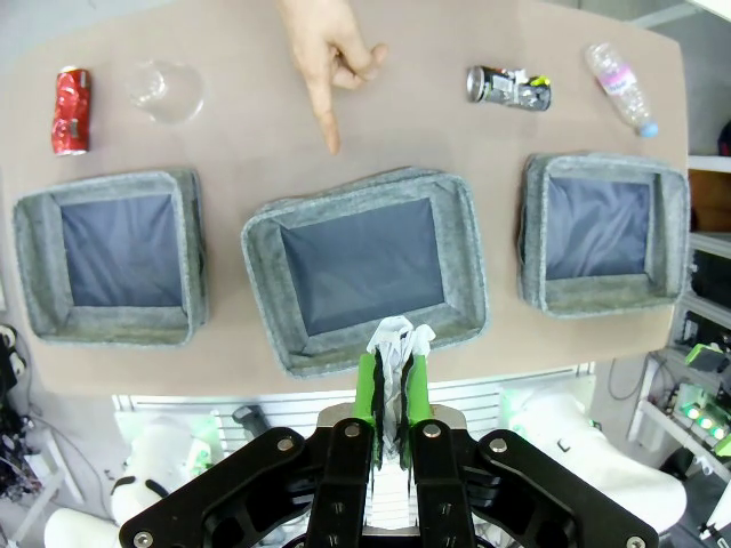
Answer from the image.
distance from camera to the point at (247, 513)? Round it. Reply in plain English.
The range from the camera to the point at (247, 513) is 9 cm.
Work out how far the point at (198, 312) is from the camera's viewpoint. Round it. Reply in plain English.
The camera sees the point at (198, 312) at a depth of 50 cm.
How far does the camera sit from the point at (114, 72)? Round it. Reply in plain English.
The camera sees the point at (114, 72) at a depth of 46 cm.
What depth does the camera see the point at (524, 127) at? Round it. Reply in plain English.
The point at (524, 127) appears at a camera distance of 53 cm.
